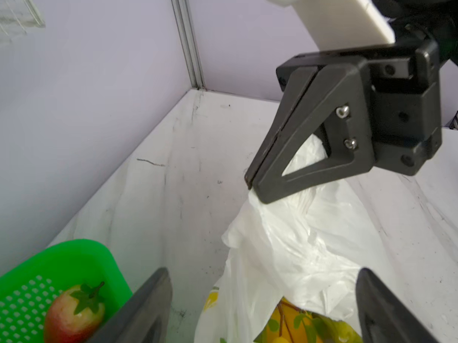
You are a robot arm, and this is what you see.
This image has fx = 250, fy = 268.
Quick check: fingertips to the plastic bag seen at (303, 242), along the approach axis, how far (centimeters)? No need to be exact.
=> 4 centimeters
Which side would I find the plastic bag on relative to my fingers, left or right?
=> right
